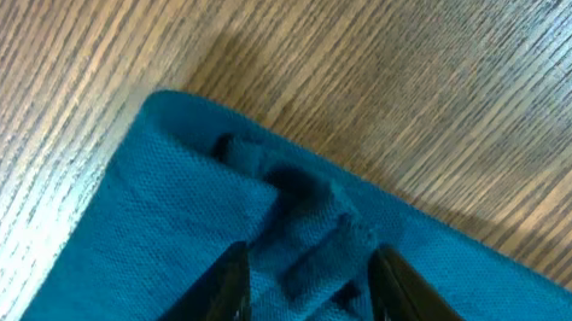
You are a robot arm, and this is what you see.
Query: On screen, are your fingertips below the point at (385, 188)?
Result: Yes.
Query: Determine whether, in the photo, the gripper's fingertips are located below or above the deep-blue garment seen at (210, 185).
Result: Below.
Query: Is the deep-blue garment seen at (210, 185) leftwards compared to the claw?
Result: Yes.
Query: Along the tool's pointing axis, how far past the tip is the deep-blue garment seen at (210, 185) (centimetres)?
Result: Approx. 1.2 centimetres.
